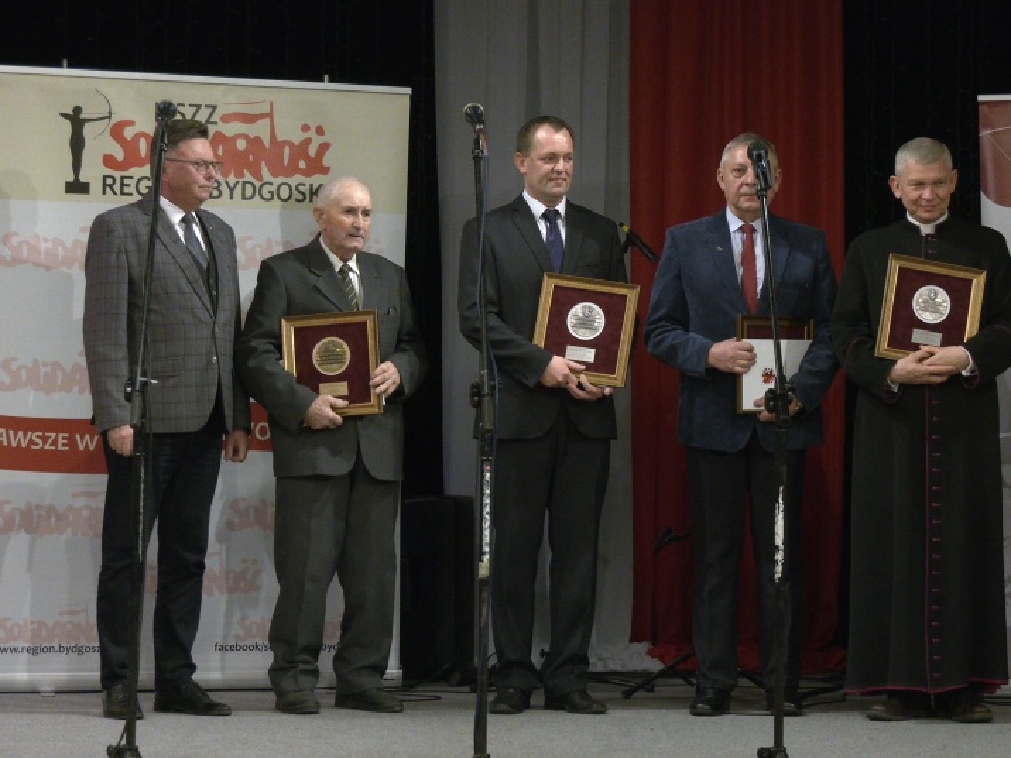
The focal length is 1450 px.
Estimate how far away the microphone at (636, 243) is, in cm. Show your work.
Edges: (617, 223), (657, 262)
Physical size parallel to the image plane ≈ 19.3 cm
Size in the image = √((657 − 617)² + (262 − 223)²) = 56 px
Depth = focal length × physical size / size in the image = 1450 × 19.3 / 56 = 499.7 cm
